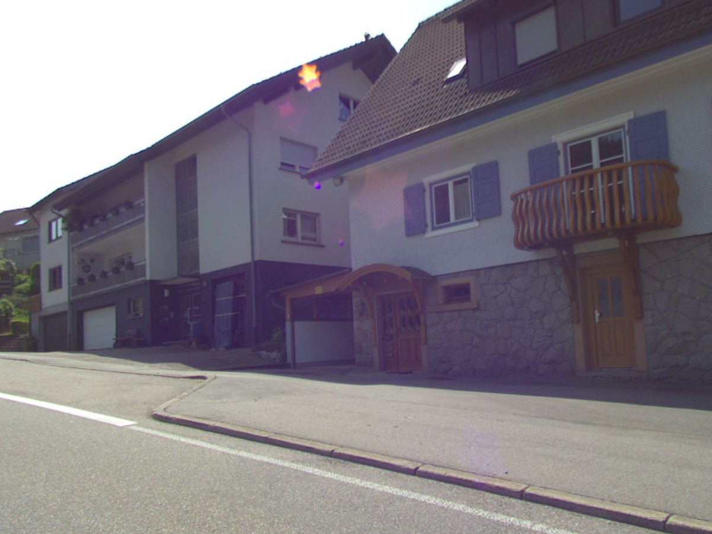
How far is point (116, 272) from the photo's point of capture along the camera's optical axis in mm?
27553

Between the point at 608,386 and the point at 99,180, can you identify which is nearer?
the point at 608,386

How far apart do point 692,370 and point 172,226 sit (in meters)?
21.8

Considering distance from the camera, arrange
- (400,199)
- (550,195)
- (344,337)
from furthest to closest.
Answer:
(344,337) → (400,199) → (550,195)

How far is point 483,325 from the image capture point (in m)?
13.3

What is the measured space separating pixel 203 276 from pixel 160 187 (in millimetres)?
4834

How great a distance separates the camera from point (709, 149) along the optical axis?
10.3 metres

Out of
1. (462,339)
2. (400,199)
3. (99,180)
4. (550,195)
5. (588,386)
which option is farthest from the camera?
(99,180)

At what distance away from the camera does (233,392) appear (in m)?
10.2

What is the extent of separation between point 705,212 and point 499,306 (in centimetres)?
436

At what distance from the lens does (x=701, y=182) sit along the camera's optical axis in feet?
33.9

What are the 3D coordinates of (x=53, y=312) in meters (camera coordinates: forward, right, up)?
(33.85, -17.22, -2.54)

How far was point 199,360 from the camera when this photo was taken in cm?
1916

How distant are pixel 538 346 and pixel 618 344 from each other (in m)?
1.55

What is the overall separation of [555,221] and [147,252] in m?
22.8

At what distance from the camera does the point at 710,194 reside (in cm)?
1025

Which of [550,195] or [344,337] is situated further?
[344,337]

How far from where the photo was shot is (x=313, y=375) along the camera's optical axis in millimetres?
15339

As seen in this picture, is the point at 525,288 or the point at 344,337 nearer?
the point at 525,288

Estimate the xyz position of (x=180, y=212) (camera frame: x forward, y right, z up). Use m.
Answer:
(26.78, -7.86, 2.36)

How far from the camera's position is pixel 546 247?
11242 millimetres

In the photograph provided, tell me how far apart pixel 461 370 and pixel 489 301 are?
1701 millimetres

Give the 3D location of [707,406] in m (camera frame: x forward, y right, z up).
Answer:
(8.31, 5.02, -1.94)
